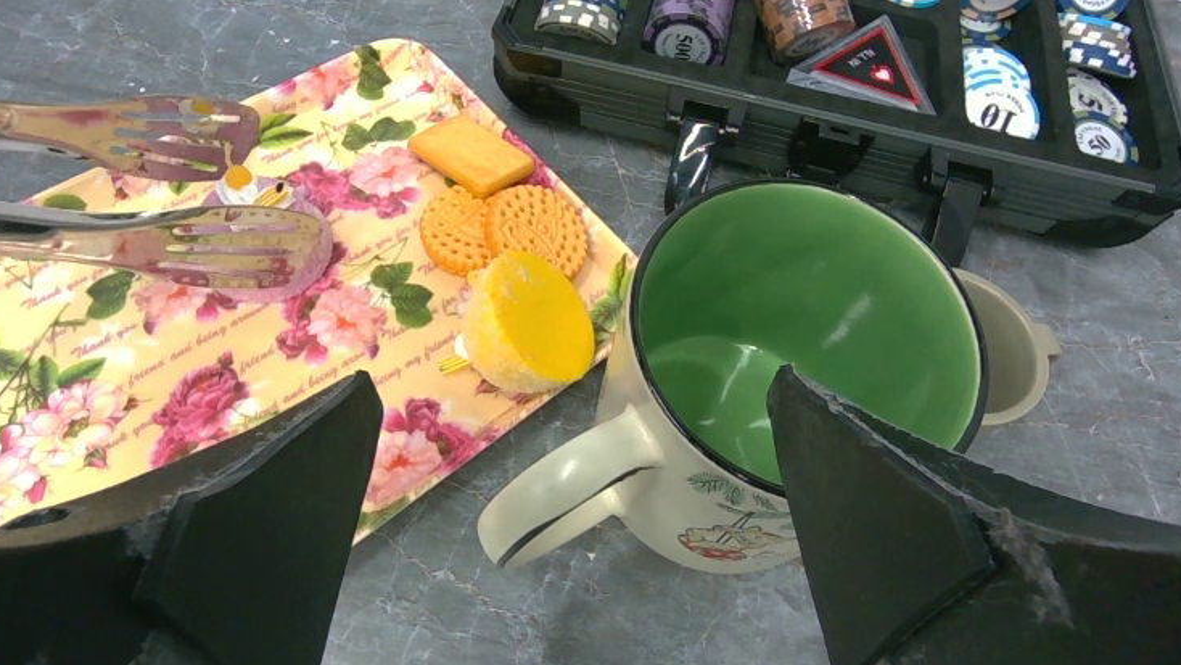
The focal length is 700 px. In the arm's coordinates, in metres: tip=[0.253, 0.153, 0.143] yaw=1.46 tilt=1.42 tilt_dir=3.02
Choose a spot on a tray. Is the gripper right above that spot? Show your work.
Tray: pixel (84, 371)
Going straight down, the gripper lands at: (562, 452)
Gap right in the image ~ -0.189 m
Gap up in the image ~ 0.058 m
Image right, in the arm's axes = (cos(yaw), sin(yaw)) = (cos(1.46), sin(1.46)) = (0.111, 0.994)
Image up, in the arm's axes = (-sin(yaw), cos(yaw)) = (-0.994, 0.111)
Move = gap right * image right + gap up * image up = -0.189 * (0.111, 0.994) + 0.058 * (-0.994, 0.111) = (-0.079, -0.181) m
New position = tip + move = (0.253, 0.153) + (-0.079, -0.181) = (0.174, -0.028) m
Distance to move = sqrt((-0.079)**2 + (-0.181)**2) = 0.197 m
Lined up (within 0.02 m)? 0.197 >= 0.02, so no
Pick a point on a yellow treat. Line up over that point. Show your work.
Yellow treat: pixel (530, 327)
Going straight down, the gripper lands at: (562, 452)
Gap right in the image ~ -0.011 m
Gap up in the image ~ 0.064 m
Image right, in the arm's axes = (cos(yaw), sin(yaw)) = (cos(1.46), sin(1.46)) = (0.111, 0.994)
Image up, in the arm's axes = (-sin(yaw), cos(yaw)) = (-0.994, 0.111)
Move = gap right * image right + gap up * image up = -0.011 * (0.111, 0.994) + 0.064 * (-0.994, 0.111) = (-0.065, -0.004) m
New position = tip + move = (0.253, 0.153) + (-0.065, -0.004) = (0.188, 0.149) m
Distance to move = sqrt((-0.065)**2 + (-0.004)**2) = 0.065 m
Lined up before moving (within 0.02 m)? 0.065 >= 0.02, so no
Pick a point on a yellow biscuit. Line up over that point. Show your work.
Yellow biscuit: pixel (534, 223)
Going straight down, the gripper lands at: (562, 452)
Gap right in the image ~ -0.011 m
Gap up in the image ~ 0.126 m
Image right, in the arm's axes = (cos(yaw), sin(yaw)) = (cos(1.46), sin(1.46)) = (0.111, 0.994)
Image up, in the arm's axes = (-sin(yaw), cos(yaw)) = (-0.994, 0.111)
Move = gap right * image right + gap up * image up = -0.011 * (0.111, 0.994) + 0.126 * (-0.994, 0.111) = (-0.126, 0.003) m
New position = tip + move = (0.253, 0.153) + (-0.126, 0.003) = (0.127, 0.156) m
Distance to move = sqrt((-0.126)**2 + 0.003**2) = 0.126 m
Lined up before moving (within 0.02 m)? 0.126 >= 0.02, so no
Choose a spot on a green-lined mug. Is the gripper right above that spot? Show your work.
Green-lined mug: pixel (785, 276)
Going straight down, the gripper lands at: (562, 452)
Gap right in the image ~ 0.080 m
Gap up in the image ~ 0.075 m
Image right, in the arm's axes = (cos(yaw), sin(yaw)) = (cos(1.46), sin(1.46)) = (0.111, 0.994)
Image up, in the arm's axes = (-sin(yaw), cos(yaw)) = (-0.994, 0.111)
Move = gap right * image right + gap up * image up = 0.080 * (0.111, 0.994) + 0.075 * (-0.994, 0.111) = (-0.066, 0.088) m
New position = tip + move = (0.253, 0.153) + (-0.066, 0.088) = (0.187, 0.241) m
Distance to move = sqrt((-0.066)**2 + 0.088**2) = 0.110 m
Lined up (within 0.02 m)? 0.110 >= 0.02, so no
